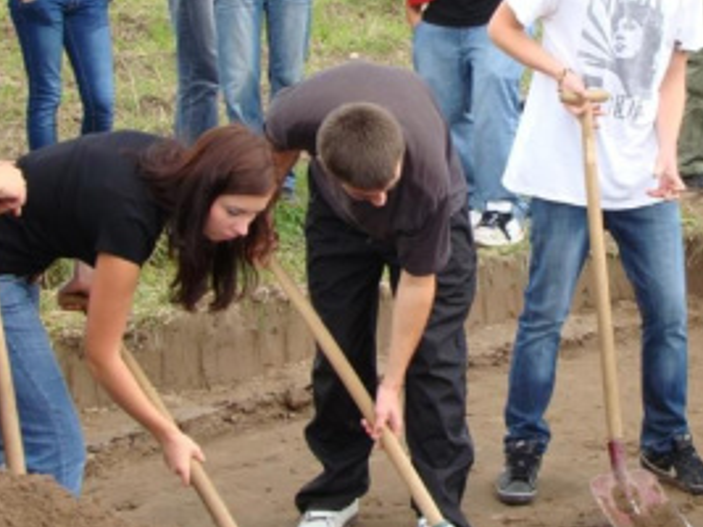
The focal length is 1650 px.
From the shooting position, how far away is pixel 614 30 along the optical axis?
5.33 meters

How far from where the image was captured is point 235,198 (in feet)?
13.1

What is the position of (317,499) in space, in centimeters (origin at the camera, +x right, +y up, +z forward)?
(-11, -75, 538)

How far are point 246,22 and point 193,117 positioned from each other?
2.15 feet

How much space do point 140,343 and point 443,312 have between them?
2.06 metres

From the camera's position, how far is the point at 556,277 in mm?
5478

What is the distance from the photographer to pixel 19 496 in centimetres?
397

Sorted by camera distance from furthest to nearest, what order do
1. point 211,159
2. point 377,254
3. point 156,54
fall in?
1. point 156,54
2. point 377,254
3. point 211,159

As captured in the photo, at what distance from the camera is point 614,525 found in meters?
5.25

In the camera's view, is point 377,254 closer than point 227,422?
Yes

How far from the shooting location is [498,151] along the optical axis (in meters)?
7.33

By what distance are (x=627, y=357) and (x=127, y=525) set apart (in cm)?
388

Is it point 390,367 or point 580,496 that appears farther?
point 580,496

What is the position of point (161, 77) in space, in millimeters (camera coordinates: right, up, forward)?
(-1227, 1211, 10892)

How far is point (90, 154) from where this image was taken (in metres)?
4.27

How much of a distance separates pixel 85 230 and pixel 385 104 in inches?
33.9

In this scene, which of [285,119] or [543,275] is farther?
[543,275]

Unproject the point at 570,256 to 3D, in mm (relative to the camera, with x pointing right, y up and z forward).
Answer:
(729, 20, 5493)

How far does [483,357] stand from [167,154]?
3490 mm

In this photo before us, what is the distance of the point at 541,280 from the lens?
5.48 m

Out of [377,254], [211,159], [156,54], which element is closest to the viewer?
[211,159]

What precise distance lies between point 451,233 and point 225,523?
1.12 m

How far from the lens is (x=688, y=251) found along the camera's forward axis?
821 centimetres
